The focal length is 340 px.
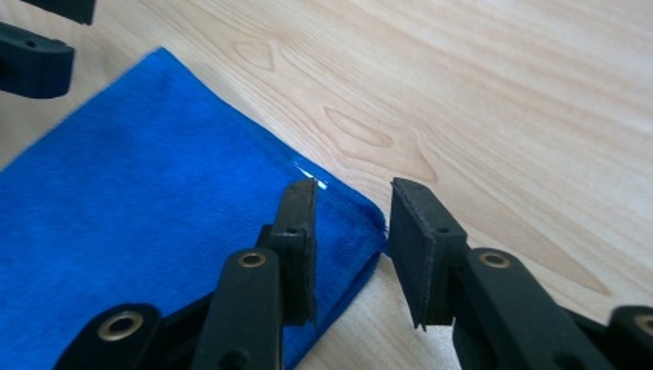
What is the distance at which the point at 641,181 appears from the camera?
0.136 m

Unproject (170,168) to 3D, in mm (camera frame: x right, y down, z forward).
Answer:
(-63, -6, 136)

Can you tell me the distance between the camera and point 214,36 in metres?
0.187

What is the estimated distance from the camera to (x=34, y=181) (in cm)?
14.5

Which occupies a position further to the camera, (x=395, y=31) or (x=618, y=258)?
(x=395, y=31)

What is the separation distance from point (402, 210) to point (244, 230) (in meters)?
0.057

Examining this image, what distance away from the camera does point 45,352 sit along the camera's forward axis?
0.117 m

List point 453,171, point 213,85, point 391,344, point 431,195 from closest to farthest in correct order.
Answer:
point 431,195 → point 391,344 → point 453,171 → point 213,85

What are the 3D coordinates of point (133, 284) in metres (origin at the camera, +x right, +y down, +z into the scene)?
(-0.070, 0.036, 0.120)

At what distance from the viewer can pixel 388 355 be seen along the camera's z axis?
0.116 m

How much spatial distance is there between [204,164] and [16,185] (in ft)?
0.283

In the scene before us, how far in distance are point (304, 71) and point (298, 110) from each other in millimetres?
24

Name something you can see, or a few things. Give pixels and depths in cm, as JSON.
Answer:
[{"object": "cloth", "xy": [156, 176], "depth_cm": 13.4}]

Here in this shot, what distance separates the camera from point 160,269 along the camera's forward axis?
0.121 metres

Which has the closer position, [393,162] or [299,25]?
[393,162]

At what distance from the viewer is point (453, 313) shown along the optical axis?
0.071 metres

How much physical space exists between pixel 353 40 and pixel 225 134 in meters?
0.087

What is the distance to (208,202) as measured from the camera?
0.410ft
